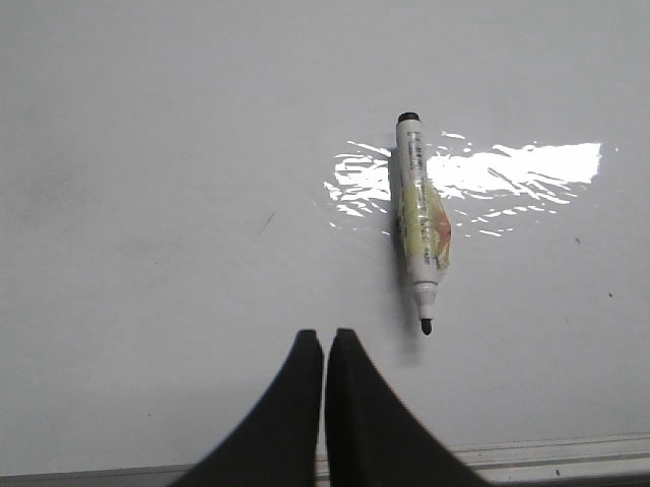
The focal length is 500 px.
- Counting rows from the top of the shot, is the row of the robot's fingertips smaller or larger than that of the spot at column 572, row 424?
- The row number is smaller for the robot's fingertips.
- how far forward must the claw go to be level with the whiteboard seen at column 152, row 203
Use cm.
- 18.7 cm.
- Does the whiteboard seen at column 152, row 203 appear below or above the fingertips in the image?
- In the image, the whiteboard seen at column 152, row 203 is above the fingertips.
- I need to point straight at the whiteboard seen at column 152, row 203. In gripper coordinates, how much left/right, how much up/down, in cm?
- Go 10.0 cm to the left and 2.2 cm down.
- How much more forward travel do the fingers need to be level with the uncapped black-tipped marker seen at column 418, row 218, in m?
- Estimated 0.154 m.
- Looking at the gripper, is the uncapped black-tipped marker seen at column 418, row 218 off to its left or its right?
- I'm going with right.
